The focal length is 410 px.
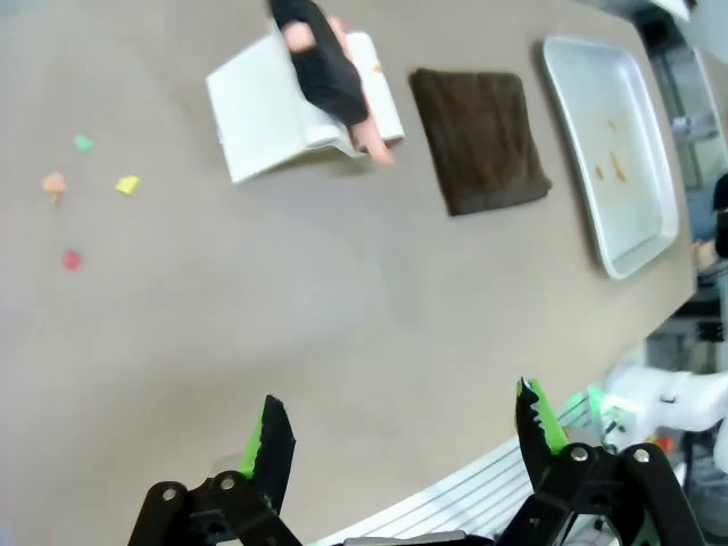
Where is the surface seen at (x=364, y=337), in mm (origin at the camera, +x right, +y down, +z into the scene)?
(-7, 40, 385)

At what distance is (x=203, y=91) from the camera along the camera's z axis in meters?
0.312

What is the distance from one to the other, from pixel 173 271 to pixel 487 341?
33.3 cm

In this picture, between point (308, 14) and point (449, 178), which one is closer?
point (308, 14)

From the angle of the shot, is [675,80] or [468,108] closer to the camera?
[468,108]

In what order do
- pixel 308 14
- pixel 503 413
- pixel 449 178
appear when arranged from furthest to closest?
pixel 503 413 > pixel 449 178 > pixel 308 14

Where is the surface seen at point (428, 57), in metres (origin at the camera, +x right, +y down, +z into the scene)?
(0.063, -0.266, 0.407)

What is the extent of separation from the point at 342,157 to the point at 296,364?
0.641ft

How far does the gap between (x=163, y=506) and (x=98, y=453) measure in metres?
0.276

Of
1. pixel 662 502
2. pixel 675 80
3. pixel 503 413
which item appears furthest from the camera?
pixel 675 80

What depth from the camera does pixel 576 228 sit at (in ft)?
1.696

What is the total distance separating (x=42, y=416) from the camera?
25.9 cm

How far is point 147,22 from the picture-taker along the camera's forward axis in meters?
0.281

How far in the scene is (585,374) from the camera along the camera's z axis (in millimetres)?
539

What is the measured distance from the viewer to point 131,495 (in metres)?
0.292

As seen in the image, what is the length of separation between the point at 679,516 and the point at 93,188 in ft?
1.280

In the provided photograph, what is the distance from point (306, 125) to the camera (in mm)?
266

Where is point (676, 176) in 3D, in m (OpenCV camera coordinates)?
(0.640, -0.248, 0.677)

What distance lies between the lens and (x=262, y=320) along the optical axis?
1.128 feet

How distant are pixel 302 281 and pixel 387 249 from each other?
3.53 inches

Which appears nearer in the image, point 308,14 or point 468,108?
point 308,14

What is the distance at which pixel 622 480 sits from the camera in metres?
0.085

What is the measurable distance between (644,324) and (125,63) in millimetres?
819
